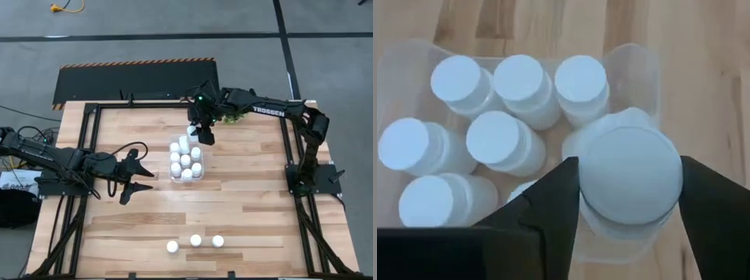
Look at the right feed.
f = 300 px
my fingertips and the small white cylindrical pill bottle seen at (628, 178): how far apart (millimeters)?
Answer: It measures 14 millimeters.
